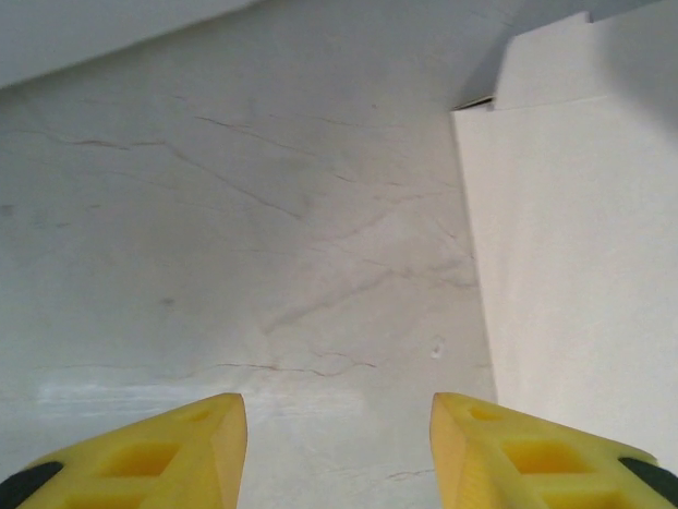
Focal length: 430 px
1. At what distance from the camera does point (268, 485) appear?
Its depth is about 19.8 cm.
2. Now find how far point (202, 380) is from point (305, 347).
4.6 cm or so.
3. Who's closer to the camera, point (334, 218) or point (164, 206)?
Point (164, 206) is in front.
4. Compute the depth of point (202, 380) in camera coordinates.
Around 17.7 cm.
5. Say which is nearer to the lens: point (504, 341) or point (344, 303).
Point (344, 303), it seems.
